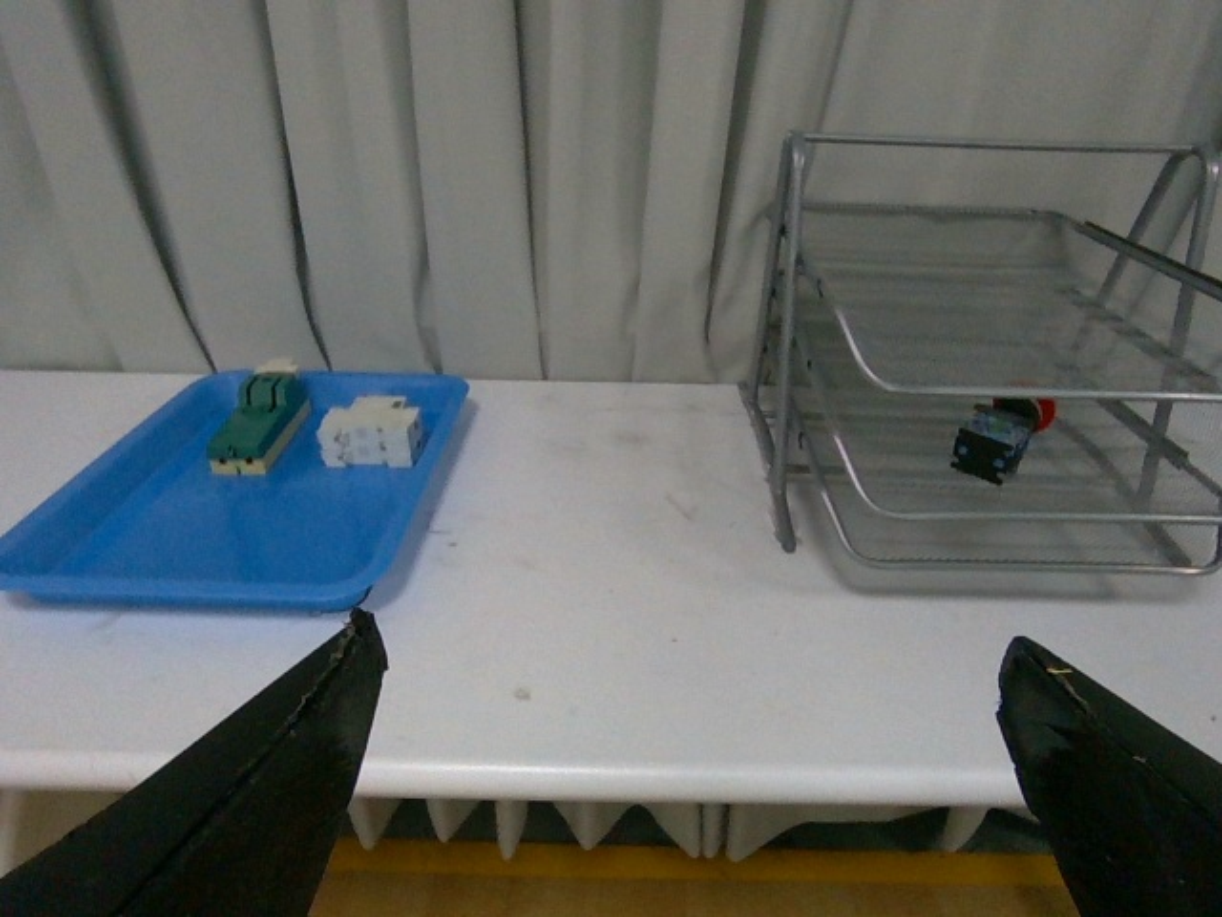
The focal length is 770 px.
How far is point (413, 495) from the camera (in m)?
0.554
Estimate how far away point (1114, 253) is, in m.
0.598
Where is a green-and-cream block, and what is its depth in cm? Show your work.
Location: (256, 419)
Edges: (236, 410), (289, 444)
Size in the image = √((289 - 236)² + (444 - 410)²) = 63 px
Physical size ≈ 5.2 cm
Distance from the camera = focal length · physical size / size in the image = 770 · 5.2 / 63 = 63.6 cm
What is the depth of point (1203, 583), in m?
0.514
